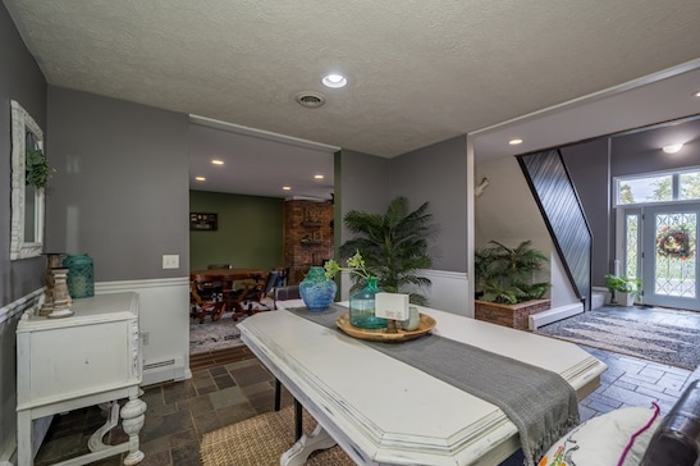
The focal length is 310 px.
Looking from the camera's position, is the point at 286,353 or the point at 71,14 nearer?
the point at 286,353

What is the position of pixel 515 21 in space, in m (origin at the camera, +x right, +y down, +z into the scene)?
(0.85, -1.08, 1.62)

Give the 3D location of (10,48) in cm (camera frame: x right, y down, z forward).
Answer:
(-175, -95, 171)

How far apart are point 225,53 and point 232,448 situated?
2.37 m

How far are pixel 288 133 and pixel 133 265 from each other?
1879mm

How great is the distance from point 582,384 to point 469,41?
1.78 meters

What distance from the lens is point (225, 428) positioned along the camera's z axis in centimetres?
207

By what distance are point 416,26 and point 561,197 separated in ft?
14.5

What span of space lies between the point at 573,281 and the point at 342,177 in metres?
4.32

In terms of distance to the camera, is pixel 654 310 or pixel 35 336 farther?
pixel 654 310

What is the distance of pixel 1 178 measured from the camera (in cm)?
159

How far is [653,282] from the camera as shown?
5.68 m

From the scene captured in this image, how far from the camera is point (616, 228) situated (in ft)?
19.9

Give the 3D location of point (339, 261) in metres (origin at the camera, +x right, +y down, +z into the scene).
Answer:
(-0.12, 0.37, 3.93)

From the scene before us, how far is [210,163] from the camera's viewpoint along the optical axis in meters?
4.84

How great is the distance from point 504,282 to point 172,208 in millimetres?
4526

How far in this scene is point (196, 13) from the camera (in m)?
1.63

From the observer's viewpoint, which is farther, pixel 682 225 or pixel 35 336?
pixel 682 225

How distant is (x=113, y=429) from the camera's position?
208 centimetres

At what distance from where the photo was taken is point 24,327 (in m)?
1.52

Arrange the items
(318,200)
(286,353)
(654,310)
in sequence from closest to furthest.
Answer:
(286,353) < (654,310) < (318,200)

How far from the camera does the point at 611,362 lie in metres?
3.05

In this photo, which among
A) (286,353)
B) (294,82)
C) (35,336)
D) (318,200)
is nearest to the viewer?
(286,353)
